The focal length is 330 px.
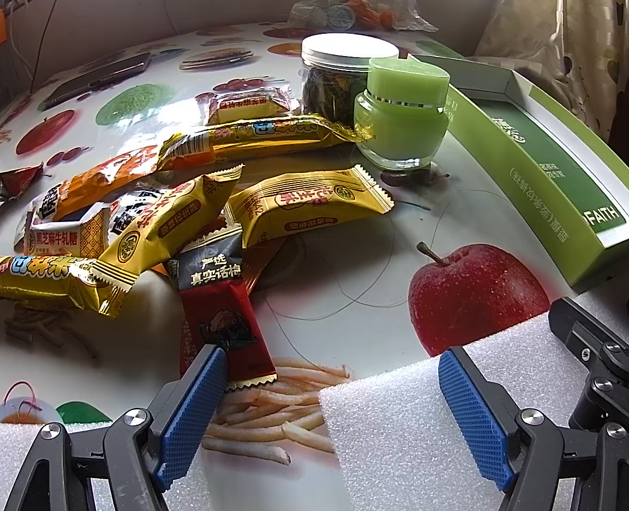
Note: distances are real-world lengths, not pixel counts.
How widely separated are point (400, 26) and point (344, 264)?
0.500 m

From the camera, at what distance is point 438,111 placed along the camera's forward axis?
0.545 feet

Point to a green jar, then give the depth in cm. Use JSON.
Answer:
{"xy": [402, 122], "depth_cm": 16.9}

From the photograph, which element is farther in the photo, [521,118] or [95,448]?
[521,118]

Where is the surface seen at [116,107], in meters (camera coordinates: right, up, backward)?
(-0.206, 0.154, -0.267)

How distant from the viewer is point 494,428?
6.4 centimetres

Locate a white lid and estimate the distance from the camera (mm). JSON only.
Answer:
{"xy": [349, 47], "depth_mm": 192}

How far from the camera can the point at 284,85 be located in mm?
277

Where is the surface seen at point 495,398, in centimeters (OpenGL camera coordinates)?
(5.1, -4.0, -7.5)

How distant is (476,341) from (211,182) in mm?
139

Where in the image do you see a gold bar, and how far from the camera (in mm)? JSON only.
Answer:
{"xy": [259, 140], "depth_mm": 185}

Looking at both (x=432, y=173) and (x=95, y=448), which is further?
(x=432, y=173)

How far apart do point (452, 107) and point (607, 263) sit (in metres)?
0.162

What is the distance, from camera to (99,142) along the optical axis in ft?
0.734

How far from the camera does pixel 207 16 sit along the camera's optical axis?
0.476 meters

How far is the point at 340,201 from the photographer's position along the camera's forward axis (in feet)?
0.500

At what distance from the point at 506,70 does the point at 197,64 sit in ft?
1.202

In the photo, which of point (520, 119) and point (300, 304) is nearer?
point (300, 304)

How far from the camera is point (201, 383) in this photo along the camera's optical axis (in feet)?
0.295

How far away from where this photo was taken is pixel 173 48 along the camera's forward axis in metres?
0.400
